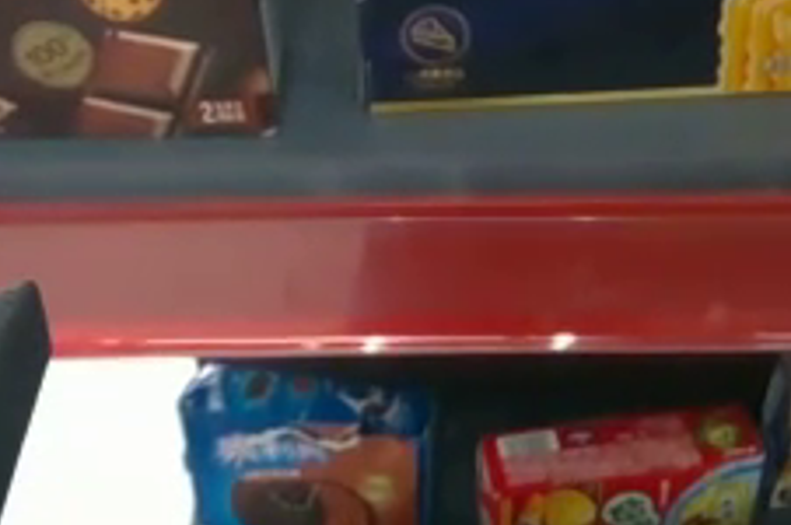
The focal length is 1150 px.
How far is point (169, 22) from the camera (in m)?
0.26
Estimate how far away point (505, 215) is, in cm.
27.4
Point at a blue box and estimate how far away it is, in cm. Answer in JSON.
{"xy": [309, 442], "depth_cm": 60.9}
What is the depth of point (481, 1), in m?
0.26
